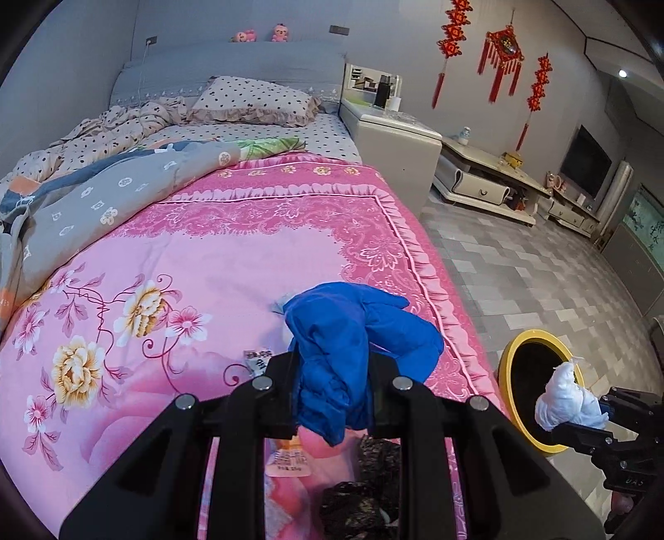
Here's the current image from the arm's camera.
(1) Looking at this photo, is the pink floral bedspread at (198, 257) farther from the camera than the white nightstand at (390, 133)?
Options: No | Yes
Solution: No
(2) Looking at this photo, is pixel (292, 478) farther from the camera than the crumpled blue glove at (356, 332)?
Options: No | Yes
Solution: Yes
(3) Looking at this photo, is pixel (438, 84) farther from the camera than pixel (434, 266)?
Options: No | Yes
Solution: Yes
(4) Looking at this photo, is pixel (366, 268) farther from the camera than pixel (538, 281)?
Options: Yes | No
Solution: No
